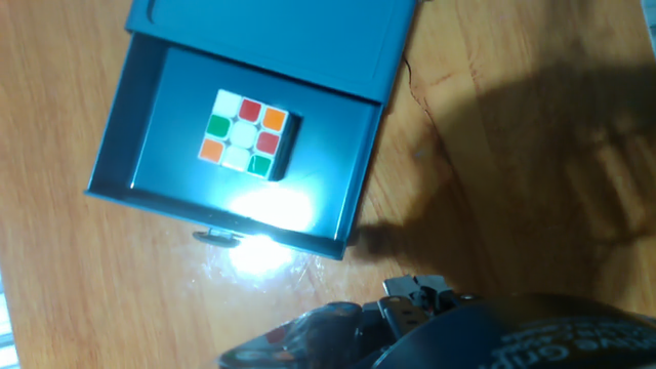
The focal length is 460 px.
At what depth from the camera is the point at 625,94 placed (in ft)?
1.36

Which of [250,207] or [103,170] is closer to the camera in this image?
[103,170]

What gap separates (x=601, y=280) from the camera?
40.5 centimetres

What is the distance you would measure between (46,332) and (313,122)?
290mm

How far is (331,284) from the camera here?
1.320ft

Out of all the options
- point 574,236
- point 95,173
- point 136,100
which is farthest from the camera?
point 574,236

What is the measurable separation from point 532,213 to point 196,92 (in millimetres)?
313

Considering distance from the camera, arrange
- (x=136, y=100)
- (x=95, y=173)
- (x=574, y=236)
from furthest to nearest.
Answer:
1. (x=574, y=236)
2. (x=136, y=100)
3. (x=95, y=173)

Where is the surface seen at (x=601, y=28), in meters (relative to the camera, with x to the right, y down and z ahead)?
(0.239, -0.143, 0.417)

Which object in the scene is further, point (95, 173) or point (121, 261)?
point (121, 261)

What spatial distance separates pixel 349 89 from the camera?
0.33m

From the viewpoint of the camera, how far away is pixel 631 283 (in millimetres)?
405

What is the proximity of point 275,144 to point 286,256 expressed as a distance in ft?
0.36

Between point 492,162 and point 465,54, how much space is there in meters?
0.10

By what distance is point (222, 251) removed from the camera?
403 mm

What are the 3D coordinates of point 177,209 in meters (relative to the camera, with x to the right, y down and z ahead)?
(-0.125, 0.018, 0.371)

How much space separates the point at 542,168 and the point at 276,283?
0.25 meters

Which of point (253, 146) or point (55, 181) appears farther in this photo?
point (55, 181)

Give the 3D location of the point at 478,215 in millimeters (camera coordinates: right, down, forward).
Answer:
(126, 25, 407)

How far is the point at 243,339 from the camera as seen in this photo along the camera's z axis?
399 mm

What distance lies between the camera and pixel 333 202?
404 mm

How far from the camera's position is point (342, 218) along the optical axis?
0.40 m

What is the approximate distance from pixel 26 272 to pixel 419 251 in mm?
340
